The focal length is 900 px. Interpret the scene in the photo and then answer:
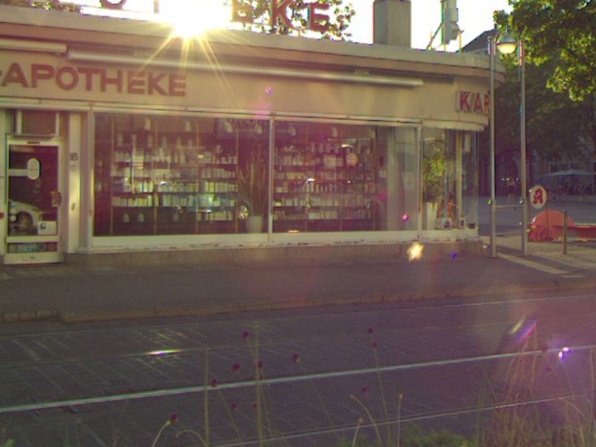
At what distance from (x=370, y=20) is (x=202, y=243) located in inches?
241

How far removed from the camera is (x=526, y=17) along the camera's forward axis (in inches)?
884

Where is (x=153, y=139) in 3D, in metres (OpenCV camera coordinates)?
(-6.26, -3.60, 39.93)

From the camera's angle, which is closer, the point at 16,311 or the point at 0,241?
the point at 16,311

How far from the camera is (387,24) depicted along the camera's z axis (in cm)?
1872

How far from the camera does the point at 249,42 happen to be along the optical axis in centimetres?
1611

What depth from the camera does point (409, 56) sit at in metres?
17.7

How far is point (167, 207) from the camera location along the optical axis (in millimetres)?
29023

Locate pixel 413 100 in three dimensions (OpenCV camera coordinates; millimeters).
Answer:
(2378, -2425, 18295)

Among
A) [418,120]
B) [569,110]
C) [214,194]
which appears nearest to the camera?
[418,120]

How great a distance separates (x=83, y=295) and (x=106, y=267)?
8.65 feet

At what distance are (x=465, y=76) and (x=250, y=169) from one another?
27.6m

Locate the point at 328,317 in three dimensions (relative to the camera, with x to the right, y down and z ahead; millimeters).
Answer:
(342, 966, 9821)

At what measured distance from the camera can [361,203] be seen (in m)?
32.6

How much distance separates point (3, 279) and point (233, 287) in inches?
128

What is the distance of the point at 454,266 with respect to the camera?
609 inches

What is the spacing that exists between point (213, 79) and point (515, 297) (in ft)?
23.9

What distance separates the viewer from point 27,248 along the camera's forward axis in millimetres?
15574

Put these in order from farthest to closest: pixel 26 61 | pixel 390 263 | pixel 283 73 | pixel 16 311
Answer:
pixel 283 73
pixel 390 263
pixel 26 61
pixel 16 311

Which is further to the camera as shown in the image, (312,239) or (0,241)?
(312,239)

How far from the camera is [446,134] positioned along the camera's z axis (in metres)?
20.2

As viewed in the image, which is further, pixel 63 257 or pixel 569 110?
pixel 569 110

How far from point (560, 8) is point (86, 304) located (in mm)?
16461
